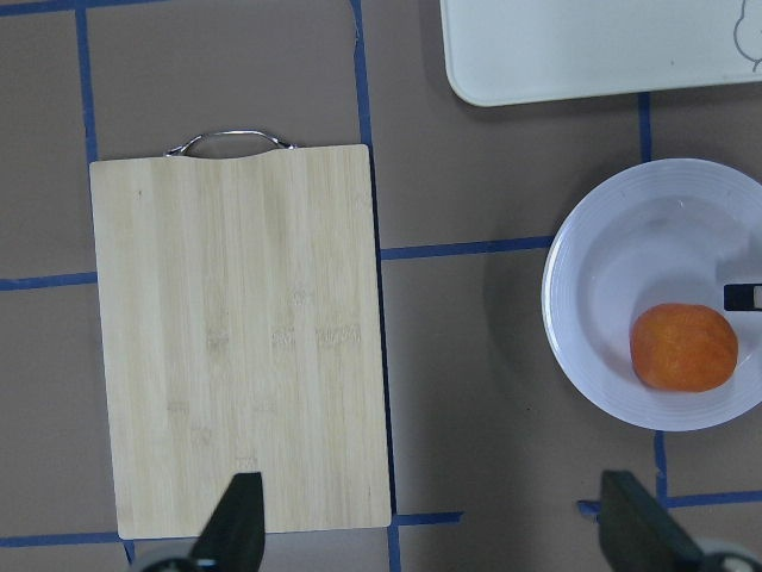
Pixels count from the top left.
**Question:** Suppose you drive the end effector forward by 80 centimetres. Would you still come up short of the plate at pixel (668, 231)? True or false?
**Answer:** false

**Question:** What is the separation between the fingertips and the orange in cm? A rough figure will do. Write numbers in words.
**Answer:** thirty-three centimetres

**Question:** Does the plate at pixel (668, 231) lie on the left-hand or right-hand side of the gripper?
**Answer:** right

